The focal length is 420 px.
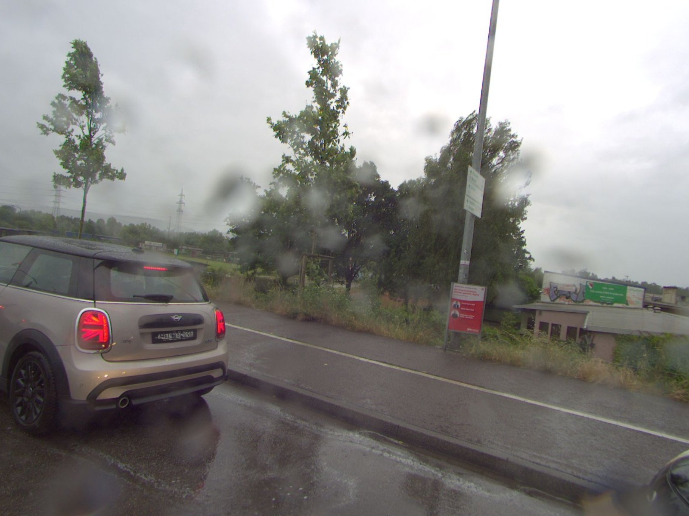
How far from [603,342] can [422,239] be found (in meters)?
17.0

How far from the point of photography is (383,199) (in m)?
45.0

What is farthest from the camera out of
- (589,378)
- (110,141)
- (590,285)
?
(590,285)

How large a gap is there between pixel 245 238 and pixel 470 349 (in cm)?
4045

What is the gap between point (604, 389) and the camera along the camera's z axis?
6.51 meters

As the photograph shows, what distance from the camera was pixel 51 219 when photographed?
68.4 ft

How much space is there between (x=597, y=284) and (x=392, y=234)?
1070 inches

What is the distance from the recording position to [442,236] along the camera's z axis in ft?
109

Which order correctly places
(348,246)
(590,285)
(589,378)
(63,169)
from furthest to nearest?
1. (590,285)
2. (348,246)
3. (63,169)
4. (589,378)

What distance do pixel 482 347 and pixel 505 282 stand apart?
1692 inches

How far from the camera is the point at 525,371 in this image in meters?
7.05

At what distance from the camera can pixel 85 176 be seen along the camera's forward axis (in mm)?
17437

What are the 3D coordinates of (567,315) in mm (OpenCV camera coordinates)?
(18006, 4505, 34445)

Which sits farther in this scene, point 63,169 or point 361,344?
point 63,169

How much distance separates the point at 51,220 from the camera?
68.1ft

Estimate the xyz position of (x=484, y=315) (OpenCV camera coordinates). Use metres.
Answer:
(2.63, 1.05, 8.00)

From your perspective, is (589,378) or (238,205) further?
(238,205)

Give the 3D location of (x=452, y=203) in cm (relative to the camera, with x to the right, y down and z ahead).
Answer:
(850, -416, 3368)

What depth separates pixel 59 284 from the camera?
3.51 meters

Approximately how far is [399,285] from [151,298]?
42.3m

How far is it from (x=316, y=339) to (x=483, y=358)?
3739 mm

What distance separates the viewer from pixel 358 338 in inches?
321

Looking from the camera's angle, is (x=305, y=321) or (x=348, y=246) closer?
(x=305, y=321)
